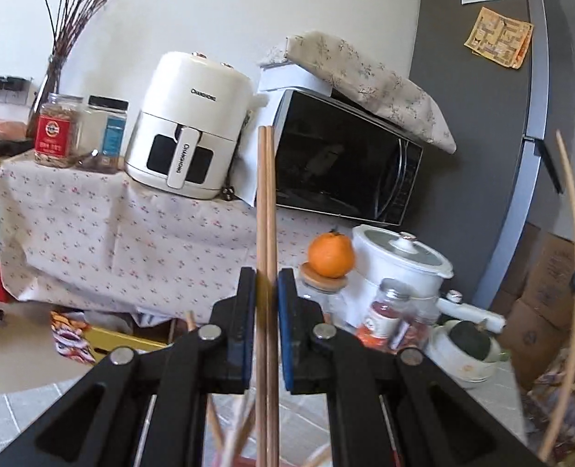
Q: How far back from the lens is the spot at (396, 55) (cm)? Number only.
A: 92.7
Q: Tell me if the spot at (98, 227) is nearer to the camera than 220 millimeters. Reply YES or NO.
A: NO
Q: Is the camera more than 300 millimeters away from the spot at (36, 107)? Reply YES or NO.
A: YES
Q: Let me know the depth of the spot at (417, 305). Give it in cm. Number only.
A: 45.3
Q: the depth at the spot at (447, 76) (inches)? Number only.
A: 31.4
